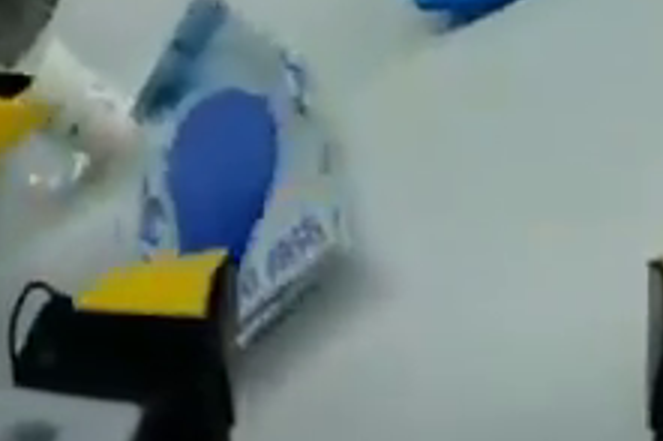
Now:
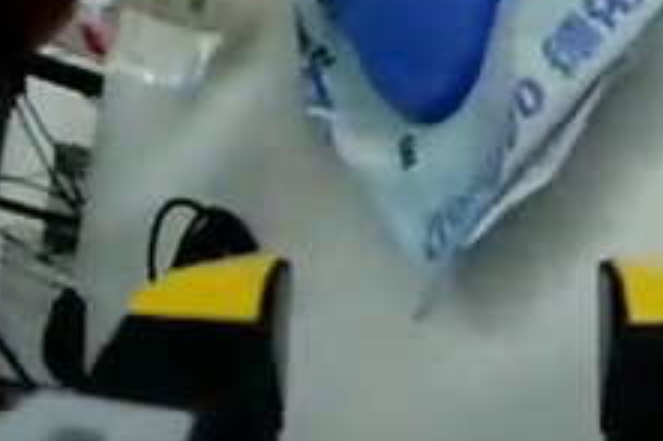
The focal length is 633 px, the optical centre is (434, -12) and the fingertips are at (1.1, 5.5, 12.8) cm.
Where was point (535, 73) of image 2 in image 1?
[258, 268]
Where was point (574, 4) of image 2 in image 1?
[287, 231]
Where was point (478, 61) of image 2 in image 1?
[245, 242]
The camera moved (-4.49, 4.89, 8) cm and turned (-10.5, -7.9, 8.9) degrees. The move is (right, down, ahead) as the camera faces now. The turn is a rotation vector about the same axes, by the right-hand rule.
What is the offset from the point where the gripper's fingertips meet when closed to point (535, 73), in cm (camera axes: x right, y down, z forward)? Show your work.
Match in image 1: (258, 268)
Lens distortion: too large to triangulate
Estimated depth ≈ 15.0 cm
Right of the camera = (x - centre x) · depth / focal length = (535 - 434) · 15.0 / 633 = 2.4 cm
Down from the camera = (y - centre y) · depth / focal length = (73 - (-12)) · 15.0 / 633 = 2.0 cm
From the fingertips = (right, down, depth) - fingertips = (2.4, 2.0, 15.0) - (1.1, 5.5, 12.8) = (1.3, -3.5, 2.2) cm
Between the fingers? no
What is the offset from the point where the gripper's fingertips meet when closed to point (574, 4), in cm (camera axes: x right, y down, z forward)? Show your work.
Match in image 1: (287, 231)
Lens distortion: significant, but it mostly cancels in the depth
With the camera's turn undone = (287, 231) rotated by (10.5, 7.9, -8.9) degrees = (409, 114)
Disparity in x = 409 - 574 = -165 px
Pixels from centre = 409 - 434 = -25 px
Depth = (focal length · move right - pixels from centre · move ahead) / disparity = (633 · (-4.49) - (-25) · 8) / (-165) = (-2842.17 - (-200)) / (-165) = -2642.17 / (-165) = 16.0 cm
Right of the camera = (x - centre x) · depth / focal length = (574 - 434) · 16.0 / 633 = 3.5 cm
Down from the camera = (y - centre y) · depth / focal length = (4 - (-12)) · 16.0 / 633 = 0.4 cm
From the fingertips = (right, down, depth) - fingertips = (3.5, 0.4, 16.0) - (1.1, 5.5, 12.8) = (2.4, -5.1, 3.2) cm
Between the fingers? no
